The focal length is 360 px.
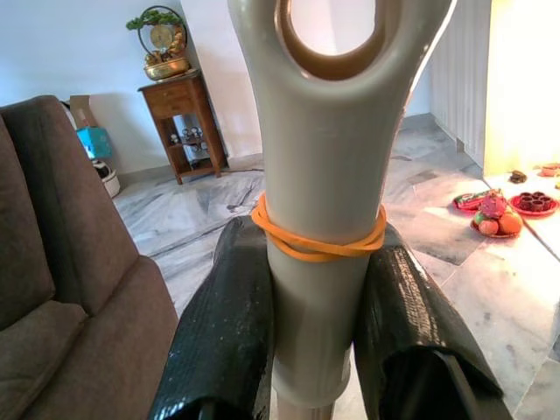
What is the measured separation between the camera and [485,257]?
1192 mm

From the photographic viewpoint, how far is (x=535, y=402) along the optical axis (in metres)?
0.775

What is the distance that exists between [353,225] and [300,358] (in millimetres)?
37

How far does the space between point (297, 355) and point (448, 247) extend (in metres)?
1.340

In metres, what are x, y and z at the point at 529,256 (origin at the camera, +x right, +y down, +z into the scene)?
(0.793, 0.157, 1.146)

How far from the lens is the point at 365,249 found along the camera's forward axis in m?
0.064

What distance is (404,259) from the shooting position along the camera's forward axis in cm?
7.7

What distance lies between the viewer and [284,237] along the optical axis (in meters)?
0.063

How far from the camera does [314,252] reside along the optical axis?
0.064 meters

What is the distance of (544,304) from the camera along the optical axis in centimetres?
98.1

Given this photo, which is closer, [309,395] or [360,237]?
[360,237]

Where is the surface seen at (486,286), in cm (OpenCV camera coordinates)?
(61.8, 23.9, 108.5)

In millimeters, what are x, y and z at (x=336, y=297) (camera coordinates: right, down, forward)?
(10, 17, 69)

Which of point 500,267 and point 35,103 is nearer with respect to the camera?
point 35,103

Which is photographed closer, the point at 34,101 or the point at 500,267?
the point at 34,101

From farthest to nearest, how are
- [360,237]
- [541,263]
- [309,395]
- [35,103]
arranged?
1. [541,263]
2. [35,103]
3. [309,395]
4. [360,237]

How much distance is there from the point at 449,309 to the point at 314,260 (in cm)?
2.9

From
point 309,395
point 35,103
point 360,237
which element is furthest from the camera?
point 35,103

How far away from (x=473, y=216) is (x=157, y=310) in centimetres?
119.5

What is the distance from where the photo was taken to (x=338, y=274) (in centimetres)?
6.6

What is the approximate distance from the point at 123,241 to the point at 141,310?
16.0 cm

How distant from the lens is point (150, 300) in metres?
0.823

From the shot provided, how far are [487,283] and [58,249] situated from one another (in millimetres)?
1158
